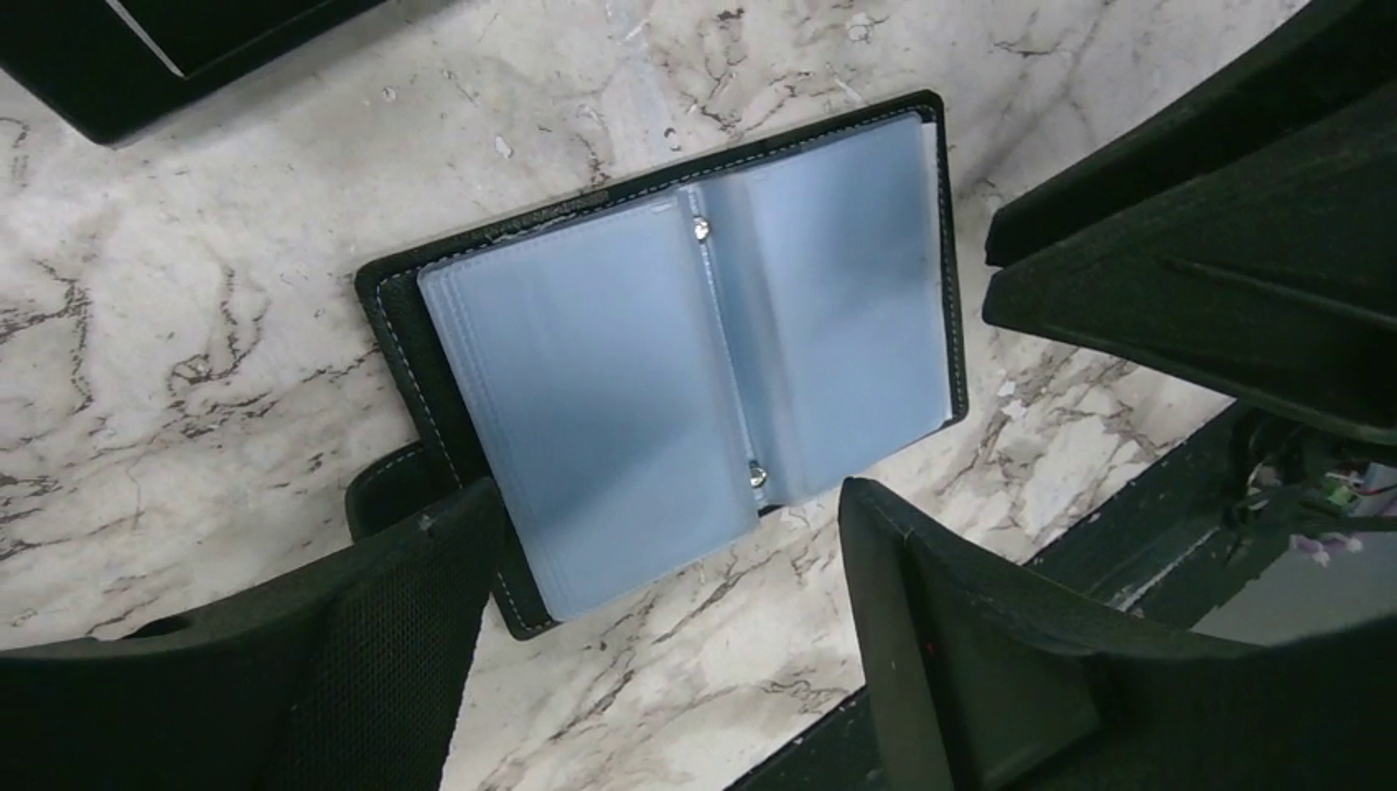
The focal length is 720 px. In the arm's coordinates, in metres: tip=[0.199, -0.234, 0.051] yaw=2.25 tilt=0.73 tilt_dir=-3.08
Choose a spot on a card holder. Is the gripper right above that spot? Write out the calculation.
Card holder: pixel (643, 366)
Where the gripper would land: (615, 445)
Error right in the image: about 0.008 m
Error up in the image: about 0.019 m
Image right, in the arm's axes = (cos(yaw), sin(yaw)) = (cos(2.25), sin(2.25)) = (-0.628, 0.778)
Image up, in the arm's axes = (-sin(yaw), cos(yaw)) = (-0.778, -0.628)
Move = error right * image right + error up * image up = 0.008 * (-0.628, 0.778) + 0.019 * (-0.778, -0.628) = (-0.020, -0.006) m
Goal = tip + move = (0.199, -0.234) + (-0.020, -0.006) = (0.179, -0.240) m
Distance to move = sqrt((-0.020)^2 + (-0.006)^2) = 0.021 m
Lined up (within 0.02 m)? 0.021 >= 0.02, so no
